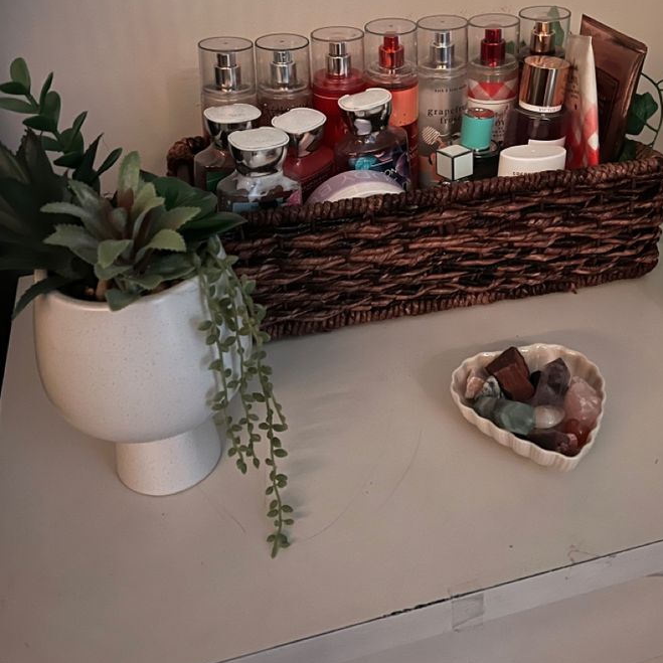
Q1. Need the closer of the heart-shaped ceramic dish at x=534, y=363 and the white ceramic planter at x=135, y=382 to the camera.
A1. The white ceramic planter is nearer.

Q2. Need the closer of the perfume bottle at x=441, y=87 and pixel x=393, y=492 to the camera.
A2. Pixel x=393, y=492 is nearer.

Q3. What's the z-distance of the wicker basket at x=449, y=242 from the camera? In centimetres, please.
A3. It's about 101.0 centimetres away.

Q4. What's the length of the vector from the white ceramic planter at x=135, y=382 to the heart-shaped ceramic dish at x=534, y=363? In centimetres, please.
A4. Somewhere around 32.9 centimetres.

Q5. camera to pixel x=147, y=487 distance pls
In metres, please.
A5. Somewhere near 0.893 metres.

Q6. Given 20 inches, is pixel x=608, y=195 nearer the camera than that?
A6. No.

